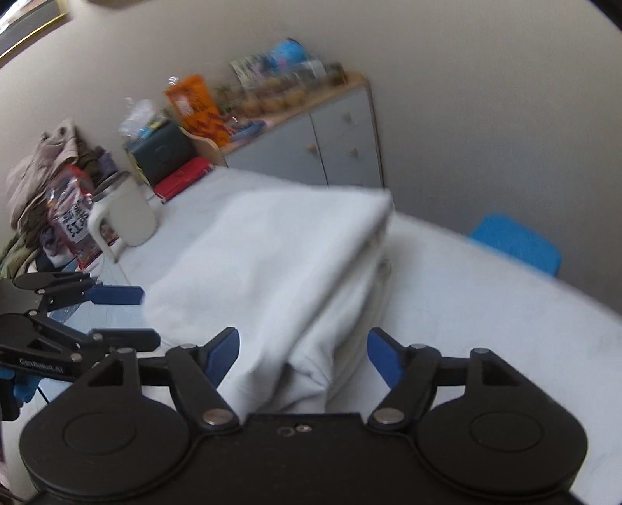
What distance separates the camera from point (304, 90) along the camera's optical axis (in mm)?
728

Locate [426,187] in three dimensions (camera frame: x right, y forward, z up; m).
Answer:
(0.420, 0.985, 0.309)

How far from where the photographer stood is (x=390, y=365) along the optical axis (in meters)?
0.107

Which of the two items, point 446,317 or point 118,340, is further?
point 446,317

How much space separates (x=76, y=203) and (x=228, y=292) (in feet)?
1.507

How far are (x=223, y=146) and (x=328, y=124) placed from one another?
345 mm

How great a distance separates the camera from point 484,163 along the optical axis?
29.20 inches

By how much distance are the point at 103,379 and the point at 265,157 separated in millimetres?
725

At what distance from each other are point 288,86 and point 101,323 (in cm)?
73.9

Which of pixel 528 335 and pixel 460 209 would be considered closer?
pixel 528 335

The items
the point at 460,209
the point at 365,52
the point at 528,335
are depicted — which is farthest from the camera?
the point at 460,209

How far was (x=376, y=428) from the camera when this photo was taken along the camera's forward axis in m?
0.055

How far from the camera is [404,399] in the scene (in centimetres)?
6.5

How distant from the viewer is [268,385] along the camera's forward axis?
191 millimetres

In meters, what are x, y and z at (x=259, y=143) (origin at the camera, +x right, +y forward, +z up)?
(-0.132, 0.678, 0.322)

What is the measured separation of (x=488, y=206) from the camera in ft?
2.740

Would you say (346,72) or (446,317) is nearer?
(446,317)

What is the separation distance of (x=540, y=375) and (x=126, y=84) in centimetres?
101.0

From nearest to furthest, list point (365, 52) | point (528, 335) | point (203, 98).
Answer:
point (528, 335) → point (203, 98) → point (365, 52)

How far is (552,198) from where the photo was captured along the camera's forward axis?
62.0 cm

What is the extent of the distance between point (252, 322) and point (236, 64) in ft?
2.986

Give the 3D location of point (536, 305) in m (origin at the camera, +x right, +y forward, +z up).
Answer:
(0.238, 0.241, -0.035)

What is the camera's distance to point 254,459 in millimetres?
46
